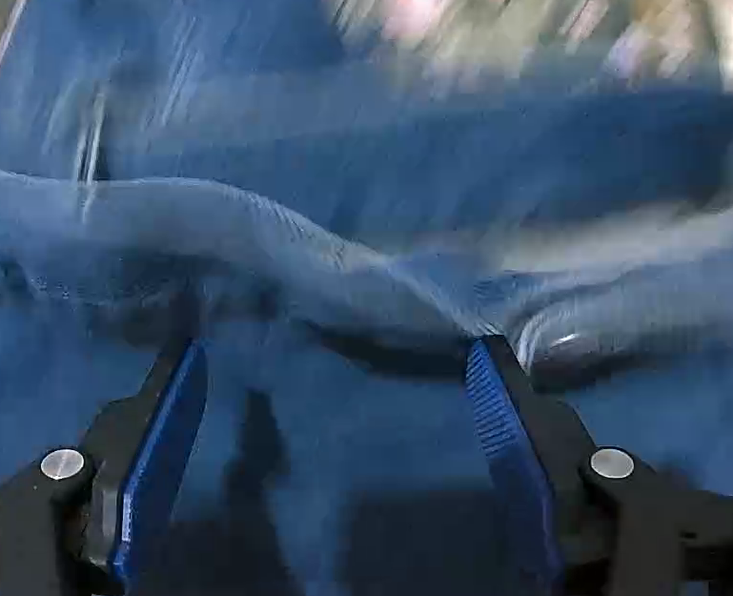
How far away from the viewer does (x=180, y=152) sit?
6.58 inches

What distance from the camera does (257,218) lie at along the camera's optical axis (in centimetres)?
14.1

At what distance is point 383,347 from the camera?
0.149 meters

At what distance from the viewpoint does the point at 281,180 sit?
0.545 feet

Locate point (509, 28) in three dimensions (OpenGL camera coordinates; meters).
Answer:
(0.087, 0.156, -0.312)

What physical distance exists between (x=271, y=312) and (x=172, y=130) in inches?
2.71

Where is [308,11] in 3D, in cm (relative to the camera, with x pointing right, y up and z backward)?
(-2.0, 10.0, -18.8)

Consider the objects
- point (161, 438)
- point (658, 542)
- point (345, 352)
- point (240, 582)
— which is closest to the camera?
point (658, 542)

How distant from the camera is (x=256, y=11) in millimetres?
184

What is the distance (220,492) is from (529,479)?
0.081 metres

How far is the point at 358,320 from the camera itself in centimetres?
14.6

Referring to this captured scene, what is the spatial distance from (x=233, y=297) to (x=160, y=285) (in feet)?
0.068

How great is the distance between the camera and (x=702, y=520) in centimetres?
7.1

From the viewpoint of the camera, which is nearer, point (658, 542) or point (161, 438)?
point (658, 542)

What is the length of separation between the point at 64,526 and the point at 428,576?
0.279 feet

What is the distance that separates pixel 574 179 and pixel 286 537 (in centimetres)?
12.9

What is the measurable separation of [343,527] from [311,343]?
0.048m

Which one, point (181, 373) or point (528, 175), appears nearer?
point (181, 373)

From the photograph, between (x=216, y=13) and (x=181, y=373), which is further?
(x=216, y=13)

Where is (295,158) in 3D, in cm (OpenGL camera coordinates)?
(-2.0, 4.0, -16.6)

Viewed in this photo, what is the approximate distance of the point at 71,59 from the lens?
0.628ft

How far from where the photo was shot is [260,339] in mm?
150

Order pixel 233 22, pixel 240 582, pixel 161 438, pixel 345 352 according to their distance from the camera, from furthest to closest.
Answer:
pixel 233 22, pixel 345 352, pixel 240 582, pixel 161 438
